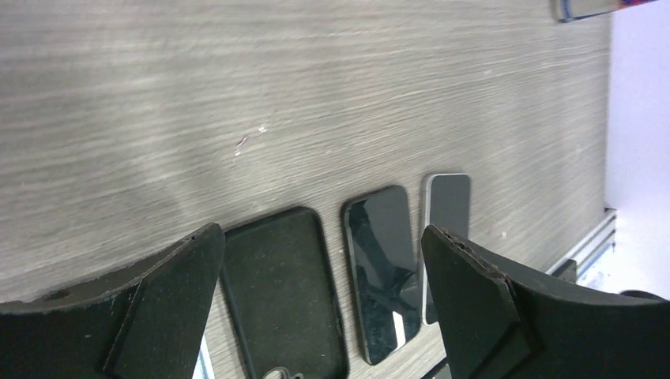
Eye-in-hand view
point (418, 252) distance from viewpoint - 32.4 centimeters
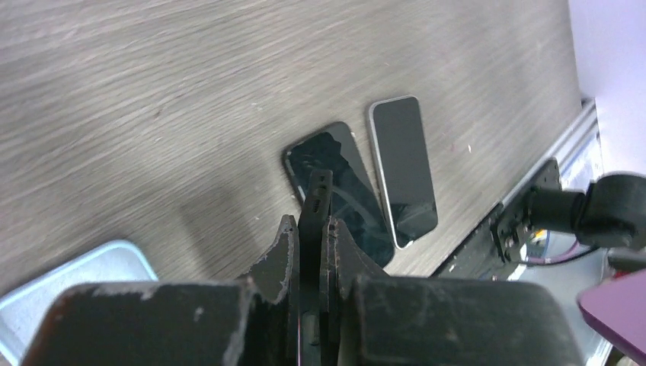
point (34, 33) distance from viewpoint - 17.5 centimeters
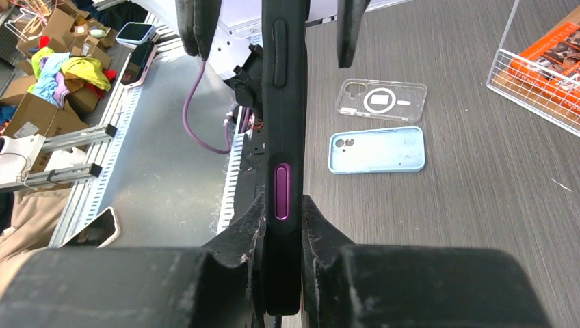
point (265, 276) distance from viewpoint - 9.8 centimeters
